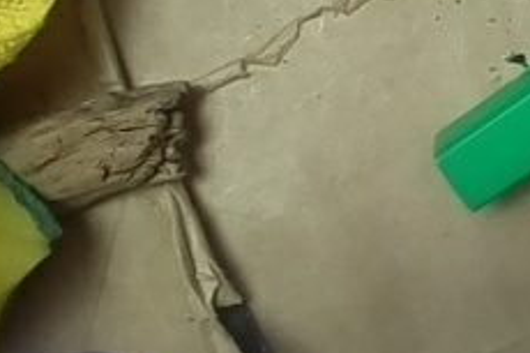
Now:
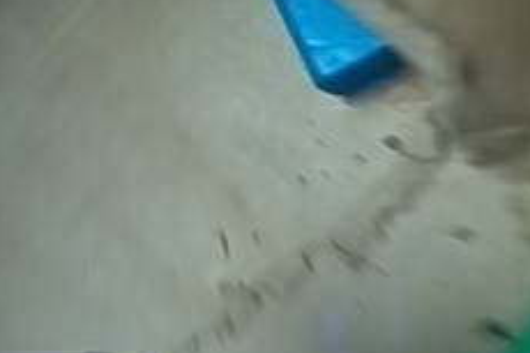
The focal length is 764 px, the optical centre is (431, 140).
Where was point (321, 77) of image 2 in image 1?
out of view
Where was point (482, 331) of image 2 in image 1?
[511, 58]
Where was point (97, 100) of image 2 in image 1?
out of view
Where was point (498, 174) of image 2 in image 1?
out of view
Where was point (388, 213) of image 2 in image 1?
out of view
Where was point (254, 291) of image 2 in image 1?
out of view
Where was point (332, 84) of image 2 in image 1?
out of view
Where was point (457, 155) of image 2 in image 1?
out of view
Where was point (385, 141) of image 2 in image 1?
out of view
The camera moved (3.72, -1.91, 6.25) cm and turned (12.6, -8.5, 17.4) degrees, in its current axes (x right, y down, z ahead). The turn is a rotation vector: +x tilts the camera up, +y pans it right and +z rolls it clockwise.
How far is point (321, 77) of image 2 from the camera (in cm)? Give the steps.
Same point in image 1: out of view, so can't triangulate
Estimated depth: about 11.5 cm
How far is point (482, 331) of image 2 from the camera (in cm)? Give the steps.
Same point in image 1: (511, 58)
Lens distortion: small
Without the rotation = (511, 58) rotated by (-12.6, 8.5, -17.4) degrees = (623, 186)
Parallax in y = 186 - 331 = -145 px
Pixels from centre = 186 - 140 = 46 px
Depth = (focal length * move down - pixels from centre * move ahead) / parallax = (764 * (-1.91) - 46 * 6.25) / (-145) = (-1459.24 - 287.5) / (-145) = -1746.74 / (-145) = 12.0 cm
